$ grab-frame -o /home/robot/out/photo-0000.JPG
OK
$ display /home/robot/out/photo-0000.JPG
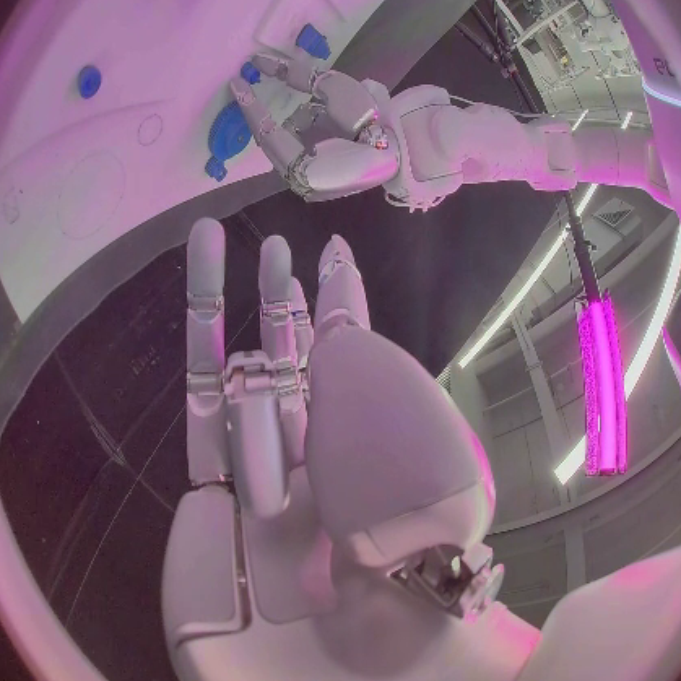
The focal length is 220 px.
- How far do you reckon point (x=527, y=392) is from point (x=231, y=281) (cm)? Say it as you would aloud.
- Three hundred two centimetres.
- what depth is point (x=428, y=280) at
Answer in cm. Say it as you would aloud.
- One hundred five centimetres.
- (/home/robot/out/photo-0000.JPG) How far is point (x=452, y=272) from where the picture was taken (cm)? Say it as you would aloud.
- One hundred one centimetres.
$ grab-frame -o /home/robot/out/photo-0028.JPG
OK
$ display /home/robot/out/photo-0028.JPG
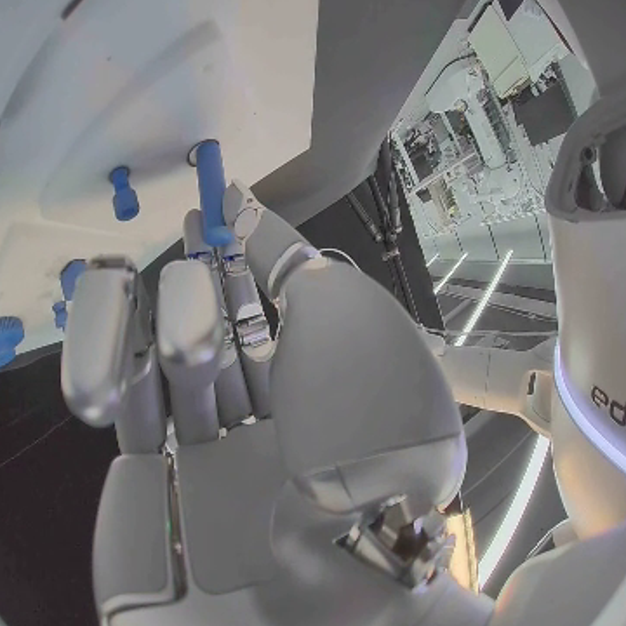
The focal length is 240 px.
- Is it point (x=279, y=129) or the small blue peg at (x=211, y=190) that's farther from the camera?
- Point (x=279, y=129).
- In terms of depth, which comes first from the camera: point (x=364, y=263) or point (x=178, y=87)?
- Point (x=178, y=87).
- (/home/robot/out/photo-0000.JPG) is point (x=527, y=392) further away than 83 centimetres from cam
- Yes.
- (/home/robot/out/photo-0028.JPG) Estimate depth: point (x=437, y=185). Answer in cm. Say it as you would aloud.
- Three hundred centimetres.
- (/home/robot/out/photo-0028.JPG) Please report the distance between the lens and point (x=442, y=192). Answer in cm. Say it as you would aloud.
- Three hundred one centimetres.
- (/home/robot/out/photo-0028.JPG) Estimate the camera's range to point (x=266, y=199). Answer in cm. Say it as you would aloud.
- Twenty-eight centimetres.
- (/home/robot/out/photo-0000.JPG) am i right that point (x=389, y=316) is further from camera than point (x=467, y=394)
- No.
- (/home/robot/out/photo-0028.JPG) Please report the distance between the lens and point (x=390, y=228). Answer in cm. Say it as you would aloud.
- Sixty-four centimetres.
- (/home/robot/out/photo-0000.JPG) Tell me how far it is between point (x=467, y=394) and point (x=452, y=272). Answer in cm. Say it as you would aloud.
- One hundred fifty-four centimetres.
